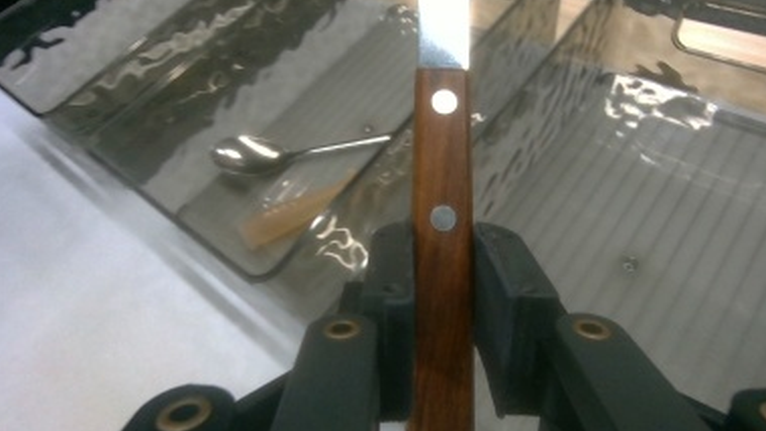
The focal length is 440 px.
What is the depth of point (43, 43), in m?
0.359
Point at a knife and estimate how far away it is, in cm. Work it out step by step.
Position in the image: (441, 201)
Endpoints: (415, 228), (471, 228)
Apparent span = 471 − 415 = 56 px
Actual span ≈ 1.1 cm
Distance = focal length × actual span ÷ apparent span = 440 × 1.1 ÷ 56 = 8.6 cm
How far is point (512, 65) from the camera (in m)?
0.265
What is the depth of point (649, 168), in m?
0.253
